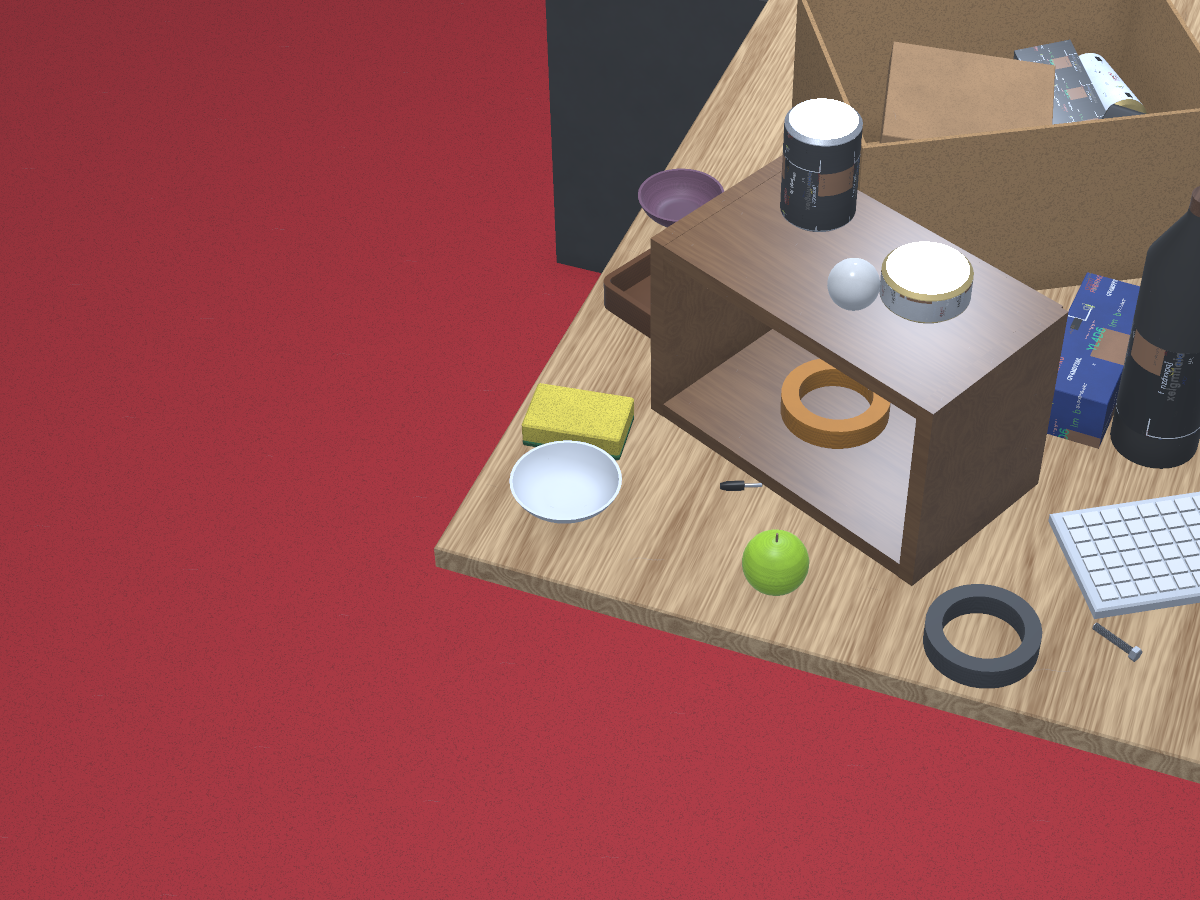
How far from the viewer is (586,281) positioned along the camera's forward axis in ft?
12.394

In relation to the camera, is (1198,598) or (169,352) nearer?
(1198,598)

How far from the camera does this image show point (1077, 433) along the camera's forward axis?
2.167 meters

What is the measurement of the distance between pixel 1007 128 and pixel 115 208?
214.1 centimetres

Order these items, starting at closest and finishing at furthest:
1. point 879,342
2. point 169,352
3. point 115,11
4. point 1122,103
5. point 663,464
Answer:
point 879,342 → point 663,464 → point 1122,103 → point 169,352 → point 115,11

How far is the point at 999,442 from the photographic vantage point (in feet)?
6.612

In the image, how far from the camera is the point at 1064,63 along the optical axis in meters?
2.395

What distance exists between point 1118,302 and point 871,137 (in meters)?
0.434

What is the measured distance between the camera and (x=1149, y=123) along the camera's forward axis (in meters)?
2.210

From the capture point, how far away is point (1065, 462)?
215.6 cm

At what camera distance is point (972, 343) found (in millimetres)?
1948

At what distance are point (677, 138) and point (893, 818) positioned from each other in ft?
3.961

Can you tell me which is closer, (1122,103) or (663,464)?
(663,464)

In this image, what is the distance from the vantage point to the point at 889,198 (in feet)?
7.301

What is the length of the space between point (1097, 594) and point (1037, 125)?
559mm

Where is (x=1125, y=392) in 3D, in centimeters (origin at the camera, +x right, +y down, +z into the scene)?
(52.2, -5.7, 211.8)

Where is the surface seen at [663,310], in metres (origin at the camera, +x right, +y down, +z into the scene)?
(0.063, -0.138, 2.114)
